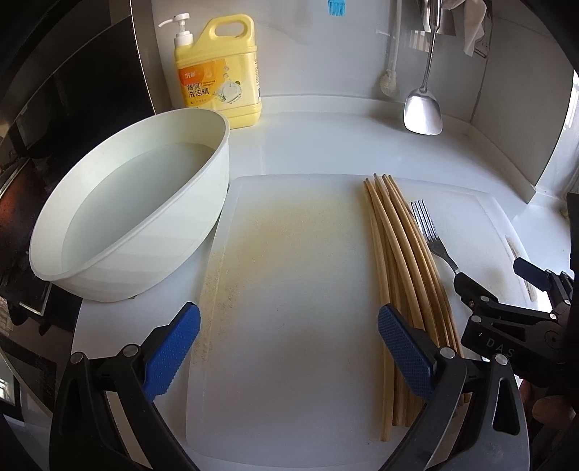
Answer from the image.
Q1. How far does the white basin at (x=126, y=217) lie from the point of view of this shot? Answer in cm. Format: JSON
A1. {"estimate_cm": 20.3}

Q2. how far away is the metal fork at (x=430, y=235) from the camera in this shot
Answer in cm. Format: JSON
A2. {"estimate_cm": 18.5}

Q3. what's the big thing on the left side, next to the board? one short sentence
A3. It's a large round basin.

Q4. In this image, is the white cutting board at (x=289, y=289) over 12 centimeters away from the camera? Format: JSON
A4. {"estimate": true}

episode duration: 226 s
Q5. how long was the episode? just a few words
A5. 226 s

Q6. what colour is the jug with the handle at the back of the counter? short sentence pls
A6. The jug is yellow.

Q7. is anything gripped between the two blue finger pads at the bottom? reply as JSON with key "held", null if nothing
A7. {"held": null}

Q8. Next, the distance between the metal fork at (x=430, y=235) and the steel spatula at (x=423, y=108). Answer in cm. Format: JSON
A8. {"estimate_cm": 30.9}

